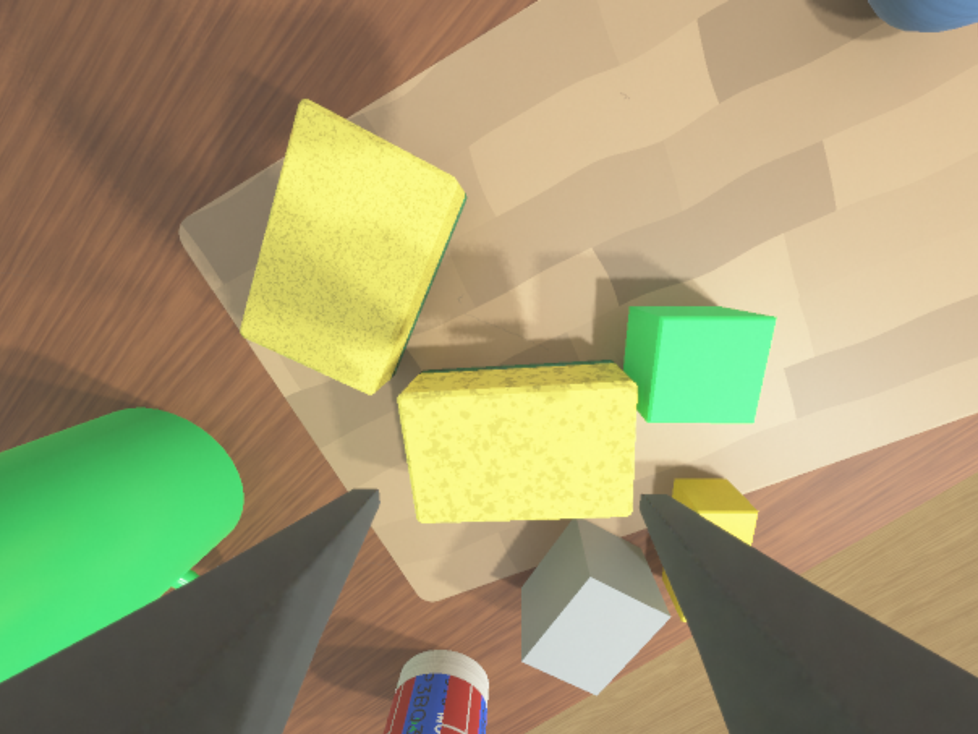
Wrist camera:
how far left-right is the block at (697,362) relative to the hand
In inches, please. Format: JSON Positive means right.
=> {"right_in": 2.7}
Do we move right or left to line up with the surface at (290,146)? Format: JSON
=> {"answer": "left"}
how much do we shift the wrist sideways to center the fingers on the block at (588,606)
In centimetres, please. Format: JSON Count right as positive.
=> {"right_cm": 3.6}
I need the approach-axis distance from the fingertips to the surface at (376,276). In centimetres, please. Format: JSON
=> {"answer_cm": 6.0}
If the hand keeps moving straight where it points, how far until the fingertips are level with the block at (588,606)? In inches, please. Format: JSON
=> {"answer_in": 1.8}
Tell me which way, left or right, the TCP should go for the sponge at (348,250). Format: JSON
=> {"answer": "left"}
